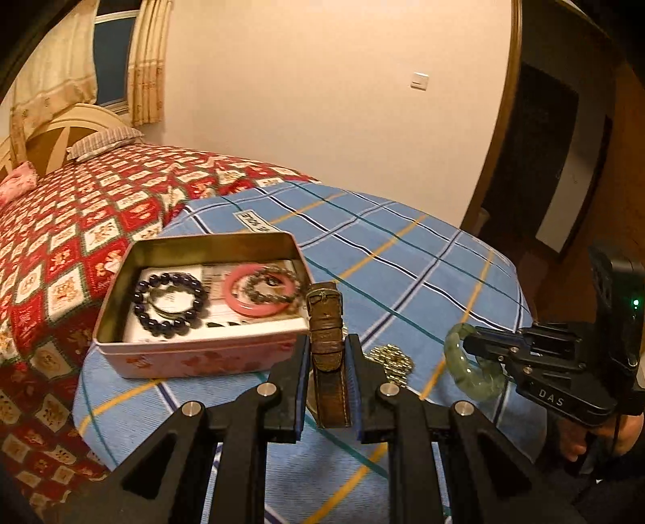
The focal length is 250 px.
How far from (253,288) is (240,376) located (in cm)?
10.6

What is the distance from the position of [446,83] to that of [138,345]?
4.755ft

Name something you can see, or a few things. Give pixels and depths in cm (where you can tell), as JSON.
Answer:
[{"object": "blue plaid cloth", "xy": [403, 258], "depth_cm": 35.5}, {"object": "open pink tin", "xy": [194, 357], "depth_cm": 15.8}, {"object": "grey bead bracelet", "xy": [274, 284]}, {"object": "red patterned quilt", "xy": [61, 250]}, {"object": "dark doorway", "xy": [564, 161]}, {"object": "brown leather watch strap", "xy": [325, 323], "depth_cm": 11.8}]

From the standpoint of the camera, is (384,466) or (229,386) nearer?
(384,466)

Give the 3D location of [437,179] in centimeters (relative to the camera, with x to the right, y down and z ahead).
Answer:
(60.0, -52.7, 116.0)

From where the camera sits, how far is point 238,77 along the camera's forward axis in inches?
54.43

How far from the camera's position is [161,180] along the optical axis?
50.2 cm

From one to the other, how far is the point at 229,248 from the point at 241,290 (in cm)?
5.6

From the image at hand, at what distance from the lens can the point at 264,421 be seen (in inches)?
2.66

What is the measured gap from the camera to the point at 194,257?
10.56 inches

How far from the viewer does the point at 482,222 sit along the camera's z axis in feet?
5.775

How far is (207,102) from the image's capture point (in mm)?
1660

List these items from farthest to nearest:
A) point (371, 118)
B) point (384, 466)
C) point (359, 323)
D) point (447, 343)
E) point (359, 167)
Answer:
1. point (359, 167)
2. point (371, 118)
3. point (359, 323)
4. point (447, 343)
5. point (384, 466)

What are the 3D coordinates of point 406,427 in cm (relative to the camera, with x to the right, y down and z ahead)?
(2.4, 4.3, 6.0)

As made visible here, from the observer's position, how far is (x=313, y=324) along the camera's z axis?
11.9cm

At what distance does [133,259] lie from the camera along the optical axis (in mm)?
220

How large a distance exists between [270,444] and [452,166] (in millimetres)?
1358

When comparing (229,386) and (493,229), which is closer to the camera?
(229,386)
